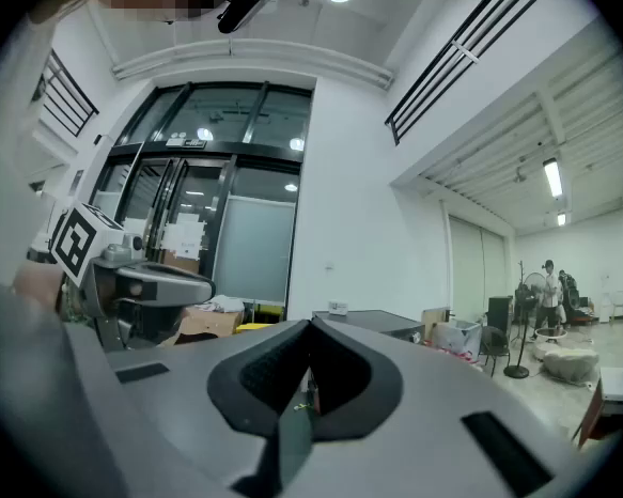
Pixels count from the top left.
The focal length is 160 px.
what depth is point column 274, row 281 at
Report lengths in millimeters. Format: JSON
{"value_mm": 1879}
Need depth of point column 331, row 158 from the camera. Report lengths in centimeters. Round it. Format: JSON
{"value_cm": 186}
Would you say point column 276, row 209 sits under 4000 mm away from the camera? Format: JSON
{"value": true}
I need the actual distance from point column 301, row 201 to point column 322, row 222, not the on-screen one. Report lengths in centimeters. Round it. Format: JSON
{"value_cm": 32}
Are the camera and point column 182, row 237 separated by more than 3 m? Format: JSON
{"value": false}
